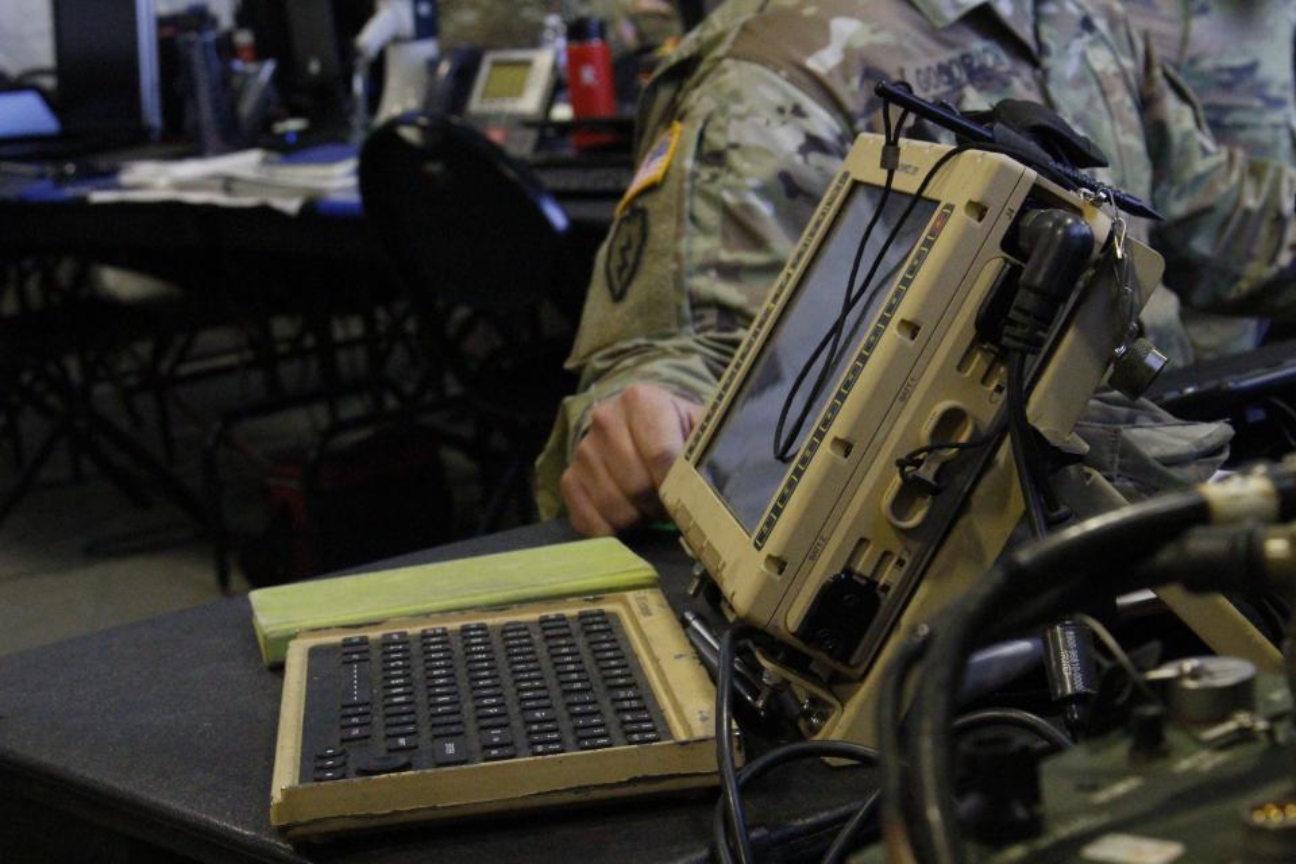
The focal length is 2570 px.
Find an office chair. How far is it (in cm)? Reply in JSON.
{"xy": [477, 289], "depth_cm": 378.6}
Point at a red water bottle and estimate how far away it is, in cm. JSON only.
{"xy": [590, 80], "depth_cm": 418.0}
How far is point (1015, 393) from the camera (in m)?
1.88
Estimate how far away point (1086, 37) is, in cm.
273.4
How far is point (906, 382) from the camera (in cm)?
189.9
